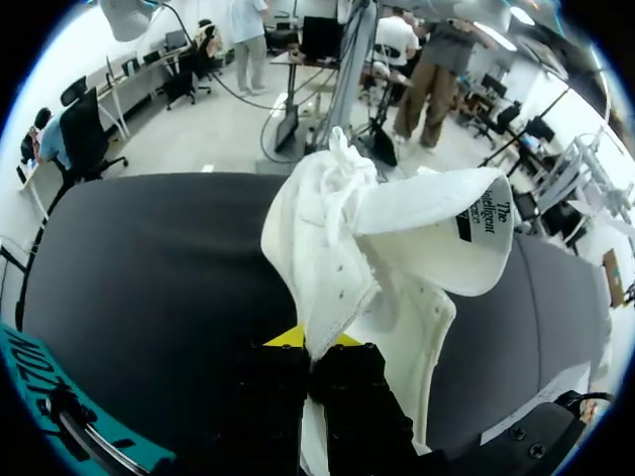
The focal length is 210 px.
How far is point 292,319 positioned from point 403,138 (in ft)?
7.066

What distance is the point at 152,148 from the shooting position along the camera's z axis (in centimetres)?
148.9

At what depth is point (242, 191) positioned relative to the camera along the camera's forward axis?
0.961 ft

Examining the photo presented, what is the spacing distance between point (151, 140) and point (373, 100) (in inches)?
102.57

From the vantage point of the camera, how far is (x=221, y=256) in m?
0.236

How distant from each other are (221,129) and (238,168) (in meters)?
0.698

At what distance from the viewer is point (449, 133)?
7.506 ft

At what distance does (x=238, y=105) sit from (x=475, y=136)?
3.643 meters

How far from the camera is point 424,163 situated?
5.615 feet

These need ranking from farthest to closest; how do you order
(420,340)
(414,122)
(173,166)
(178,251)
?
(414,122), (173,166), (178,251), (420,340)

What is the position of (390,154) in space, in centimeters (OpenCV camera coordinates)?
(37.4, -43.1, 99.6)

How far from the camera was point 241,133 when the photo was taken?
164.6 centimetres

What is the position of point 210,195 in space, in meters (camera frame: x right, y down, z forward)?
(-0.158, -0.064, 0.284)

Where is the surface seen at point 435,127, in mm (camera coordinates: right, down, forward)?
(1127, -1065, 1614)

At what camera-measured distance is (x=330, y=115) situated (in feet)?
2.877

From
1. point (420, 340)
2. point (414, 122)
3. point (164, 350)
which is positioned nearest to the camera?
point (420, 340)

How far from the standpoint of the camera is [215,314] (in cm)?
19.9

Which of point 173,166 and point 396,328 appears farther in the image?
point 173,166

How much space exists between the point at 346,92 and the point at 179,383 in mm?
979

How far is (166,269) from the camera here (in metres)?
0.216

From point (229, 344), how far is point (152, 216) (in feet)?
0.742

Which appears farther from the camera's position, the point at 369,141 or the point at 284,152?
the point at 369,141

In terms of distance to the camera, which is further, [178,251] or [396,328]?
[178,251]
